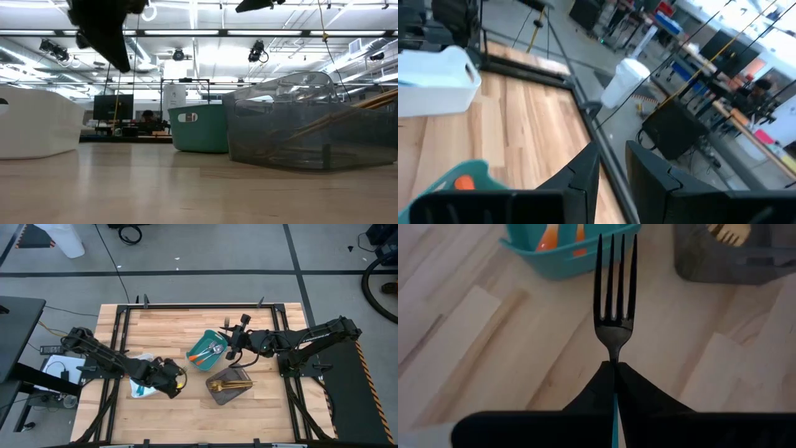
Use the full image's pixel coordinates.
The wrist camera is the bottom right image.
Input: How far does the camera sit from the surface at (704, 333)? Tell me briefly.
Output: Looks like 9.3 in.
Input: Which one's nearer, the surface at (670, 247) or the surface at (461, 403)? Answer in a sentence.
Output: The surface at (461, 403) is nearer the lens.
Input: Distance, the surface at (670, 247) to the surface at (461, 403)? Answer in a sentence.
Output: The distance is about 12.0 in.
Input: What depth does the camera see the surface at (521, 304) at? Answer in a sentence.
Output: It's about 9.3 in away.
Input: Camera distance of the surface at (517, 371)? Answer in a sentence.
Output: It's about 8.8 in away.
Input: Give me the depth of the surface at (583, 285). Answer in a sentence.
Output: The surface at (583, 285) sits about 9.5 in away.
